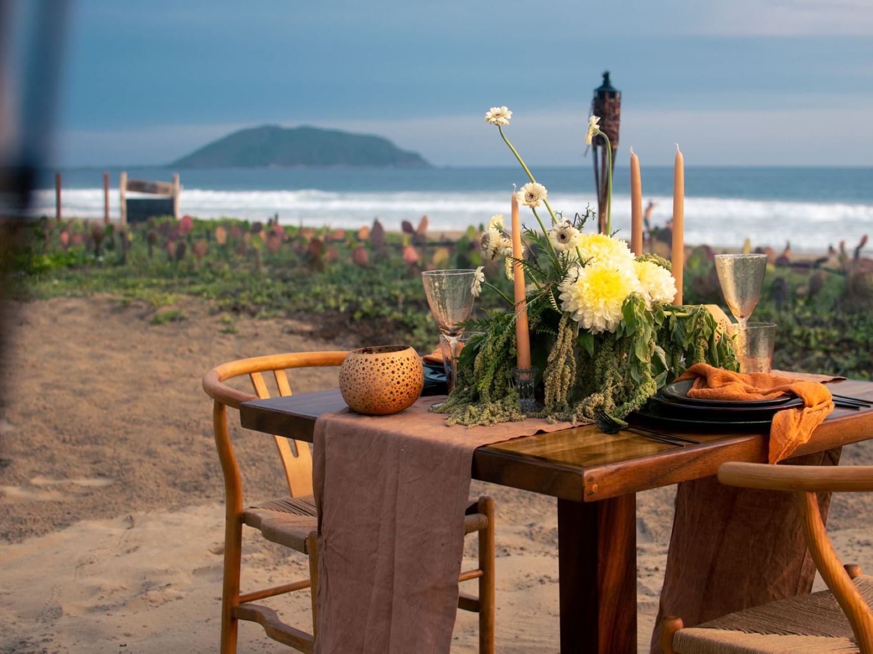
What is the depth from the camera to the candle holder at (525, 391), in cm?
194.9
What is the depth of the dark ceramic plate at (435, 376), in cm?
228.3
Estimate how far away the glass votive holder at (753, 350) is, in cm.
210.4
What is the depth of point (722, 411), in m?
1.767
